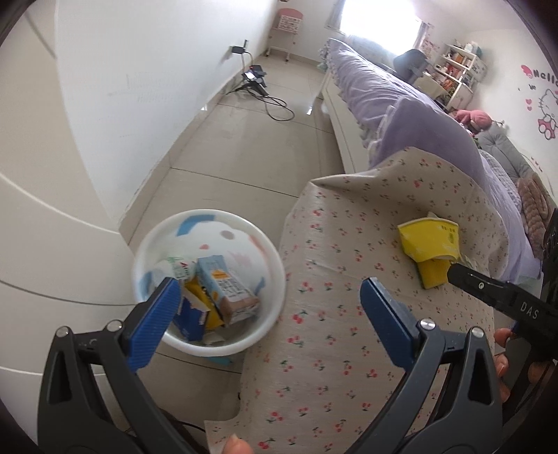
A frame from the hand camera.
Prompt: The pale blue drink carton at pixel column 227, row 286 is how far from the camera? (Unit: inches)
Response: 11.7 in

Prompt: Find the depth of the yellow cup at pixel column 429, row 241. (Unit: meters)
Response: 0.263 m

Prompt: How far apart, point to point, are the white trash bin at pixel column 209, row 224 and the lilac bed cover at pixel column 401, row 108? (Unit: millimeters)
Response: 378 mm

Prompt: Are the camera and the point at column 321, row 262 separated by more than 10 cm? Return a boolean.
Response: true

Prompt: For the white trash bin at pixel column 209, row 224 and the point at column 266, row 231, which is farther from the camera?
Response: the point at column 266, row 231

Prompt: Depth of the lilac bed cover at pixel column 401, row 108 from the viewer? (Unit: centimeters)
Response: 29.2 cm

